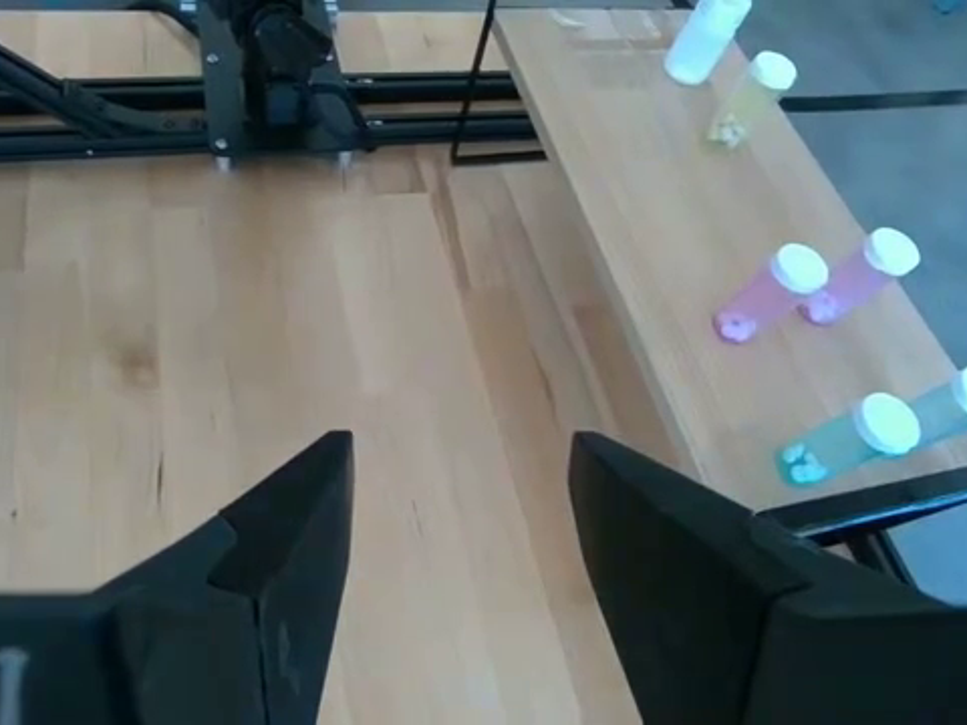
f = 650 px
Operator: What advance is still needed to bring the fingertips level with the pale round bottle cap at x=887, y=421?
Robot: about 16.4 centimetres
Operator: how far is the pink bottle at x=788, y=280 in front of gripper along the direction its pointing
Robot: about 22.0 centimetres
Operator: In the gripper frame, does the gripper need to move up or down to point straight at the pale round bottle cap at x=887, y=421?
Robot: down
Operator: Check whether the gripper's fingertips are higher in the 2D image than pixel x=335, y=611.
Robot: yes
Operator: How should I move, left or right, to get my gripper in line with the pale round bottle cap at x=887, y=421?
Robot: right
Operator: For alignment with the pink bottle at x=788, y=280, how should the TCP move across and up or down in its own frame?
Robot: 18.3 centimetres to the right, 2.3 centimetres down
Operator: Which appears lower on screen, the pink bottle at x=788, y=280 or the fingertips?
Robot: the fingertips
